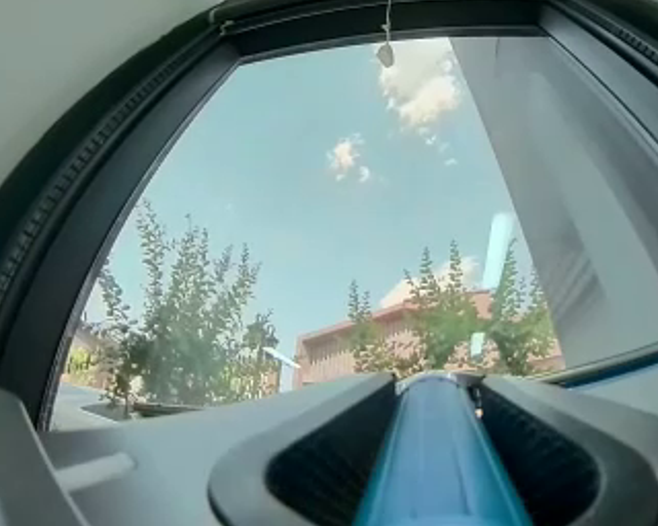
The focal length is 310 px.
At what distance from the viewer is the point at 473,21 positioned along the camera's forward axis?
1.476ft

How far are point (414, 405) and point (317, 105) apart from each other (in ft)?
1.889

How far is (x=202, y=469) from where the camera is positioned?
54 millimetres

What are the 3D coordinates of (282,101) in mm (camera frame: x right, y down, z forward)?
(-103, -302, 573)

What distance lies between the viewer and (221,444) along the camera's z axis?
0.062 metres

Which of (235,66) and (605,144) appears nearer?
(605,144)

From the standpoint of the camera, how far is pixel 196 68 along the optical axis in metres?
0.496

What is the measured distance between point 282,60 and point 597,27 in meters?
0.577

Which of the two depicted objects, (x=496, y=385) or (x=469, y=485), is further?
(x=496, y=385)

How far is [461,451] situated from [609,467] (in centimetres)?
3.8

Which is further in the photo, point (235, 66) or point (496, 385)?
point (235, 66)

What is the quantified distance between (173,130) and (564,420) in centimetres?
55.7

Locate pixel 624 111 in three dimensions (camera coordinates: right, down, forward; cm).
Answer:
(35.9, -19.1, 24.4)

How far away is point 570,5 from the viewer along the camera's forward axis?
0.985 feet

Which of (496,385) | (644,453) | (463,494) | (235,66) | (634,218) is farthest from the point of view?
(235,66)

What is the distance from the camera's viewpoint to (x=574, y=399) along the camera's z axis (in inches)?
2.36

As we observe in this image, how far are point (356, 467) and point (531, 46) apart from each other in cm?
71.0

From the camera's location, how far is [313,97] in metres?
0.558

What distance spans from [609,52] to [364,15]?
0.433 metres

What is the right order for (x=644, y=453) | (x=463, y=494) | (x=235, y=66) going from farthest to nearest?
(x=235, y=66)
(x=463, y=494)
(x=644, y=453)

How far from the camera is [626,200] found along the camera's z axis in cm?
26.0

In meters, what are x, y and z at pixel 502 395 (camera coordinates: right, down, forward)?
(0.046, 0.039, 0.076)

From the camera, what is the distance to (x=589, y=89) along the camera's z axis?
311 millimetres
